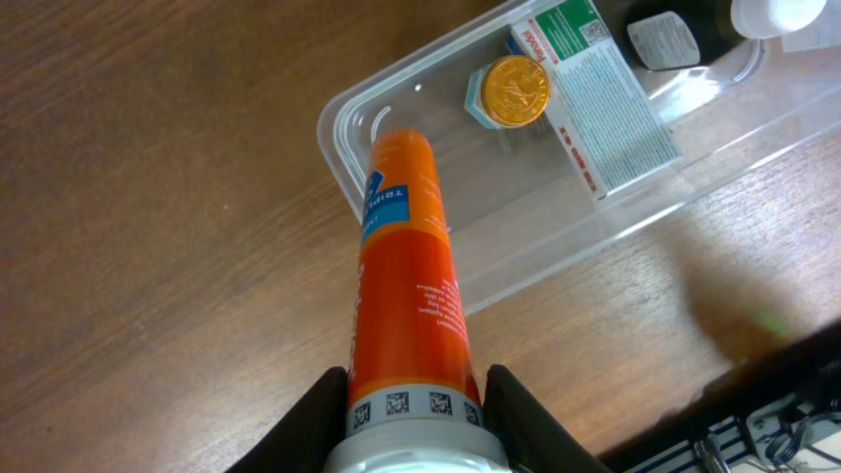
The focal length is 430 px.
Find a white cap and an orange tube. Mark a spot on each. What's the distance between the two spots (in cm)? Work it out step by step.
White cap: at (408, 446), depth ≈ 6.8 cm
Orange tube: at (410, 382), depth ≈ 7.9 cm
Gap in the image plane ≈ 0.6 cm
Depth gap = 7.9 − 6.8 = 1.1 cm
Straight-line distance = √(gap in the image plane² + depth gap²) = √(0.6² + 1.1²) = 1.3 cm
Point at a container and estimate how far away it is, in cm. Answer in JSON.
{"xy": [745, 107], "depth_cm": 31.7}
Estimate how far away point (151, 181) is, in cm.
29.5
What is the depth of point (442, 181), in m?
0.313
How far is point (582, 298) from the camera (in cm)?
35.2
